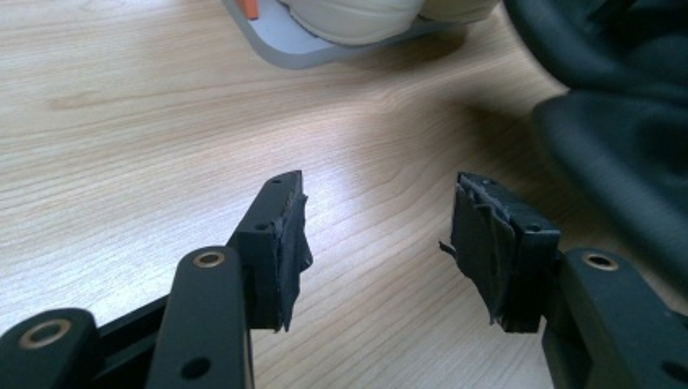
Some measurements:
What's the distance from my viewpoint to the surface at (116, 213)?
14.7 cm

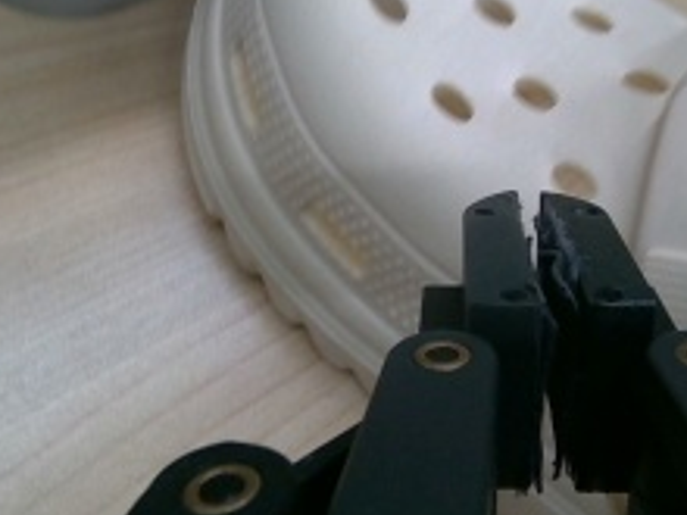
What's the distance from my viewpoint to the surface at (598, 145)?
11.6 cm

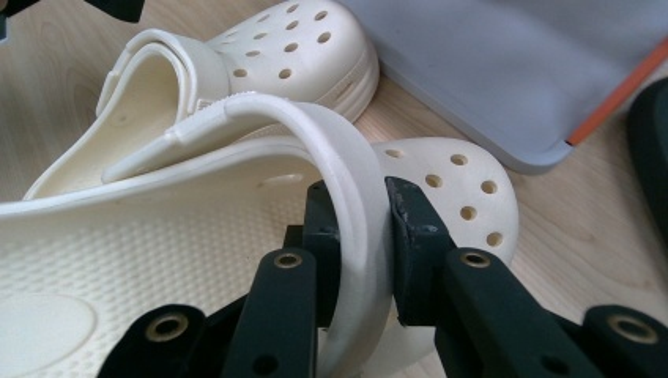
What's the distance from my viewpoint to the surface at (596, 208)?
20.8 cm

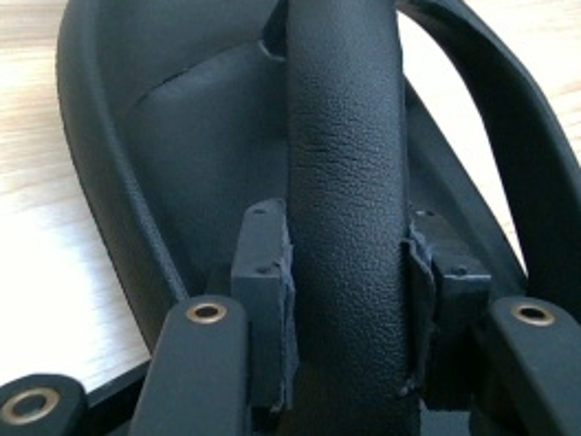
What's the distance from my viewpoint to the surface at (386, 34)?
9.9 cm

